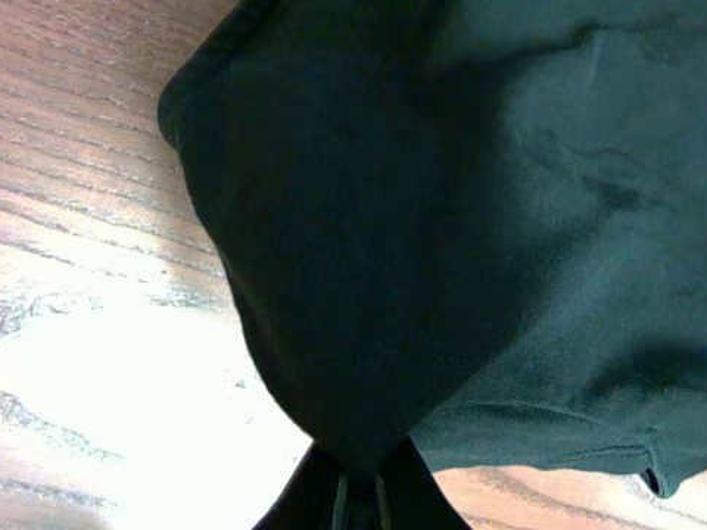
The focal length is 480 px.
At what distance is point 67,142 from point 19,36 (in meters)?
0.031

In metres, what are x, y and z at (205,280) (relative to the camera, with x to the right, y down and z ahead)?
(-0.051, 0.005, 0.165)

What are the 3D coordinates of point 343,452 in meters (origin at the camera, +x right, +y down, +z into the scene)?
(-0.001, 0.029, 0.073)

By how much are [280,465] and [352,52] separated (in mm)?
155

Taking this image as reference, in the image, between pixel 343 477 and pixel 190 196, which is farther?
pixel 190 196

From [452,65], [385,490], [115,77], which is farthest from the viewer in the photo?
[452,65]

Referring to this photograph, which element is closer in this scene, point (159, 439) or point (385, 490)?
point (385, 490)

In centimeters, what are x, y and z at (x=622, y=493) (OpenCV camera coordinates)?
(14.2, 12.1, 25.0)

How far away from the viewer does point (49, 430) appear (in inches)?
6.28

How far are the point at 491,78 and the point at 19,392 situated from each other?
190mm

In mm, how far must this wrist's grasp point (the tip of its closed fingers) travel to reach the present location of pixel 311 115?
103

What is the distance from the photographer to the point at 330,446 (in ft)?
0.242

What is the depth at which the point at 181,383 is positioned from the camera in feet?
0.556

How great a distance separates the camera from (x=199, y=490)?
18.0 cm

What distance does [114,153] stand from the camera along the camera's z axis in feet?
0.488

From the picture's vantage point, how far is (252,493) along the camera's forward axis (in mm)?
186

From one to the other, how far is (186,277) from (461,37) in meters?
0.125

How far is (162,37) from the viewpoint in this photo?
0.146 metres

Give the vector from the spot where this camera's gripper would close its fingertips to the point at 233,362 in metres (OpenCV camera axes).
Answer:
(-0.043, 0.002, 0.078)

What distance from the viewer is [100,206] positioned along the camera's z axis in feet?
0.494

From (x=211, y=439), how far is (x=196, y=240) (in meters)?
0.075

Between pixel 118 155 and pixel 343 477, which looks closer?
pixel 343 477

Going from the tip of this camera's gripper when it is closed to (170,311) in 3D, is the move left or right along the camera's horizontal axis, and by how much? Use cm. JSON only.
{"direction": "left", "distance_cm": 6.2}

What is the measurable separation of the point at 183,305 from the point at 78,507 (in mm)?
82

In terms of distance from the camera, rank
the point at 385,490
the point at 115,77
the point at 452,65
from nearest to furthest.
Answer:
the point at 385,490 < the point at 115,77 < the point at 452,65

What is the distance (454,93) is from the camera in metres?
0.167

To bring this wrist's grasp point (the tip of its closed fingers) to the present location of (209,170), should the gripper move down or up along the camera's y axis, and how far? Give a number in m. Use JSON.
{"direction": "up", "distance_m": 0.063}
